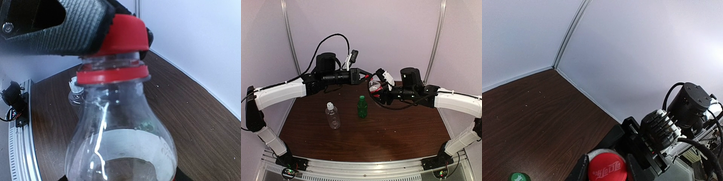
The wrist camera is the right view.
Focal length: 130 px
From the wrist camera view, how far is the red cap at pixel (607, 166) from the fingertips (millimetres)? About 14 millimetres from the red cap at pixel (607, 166).
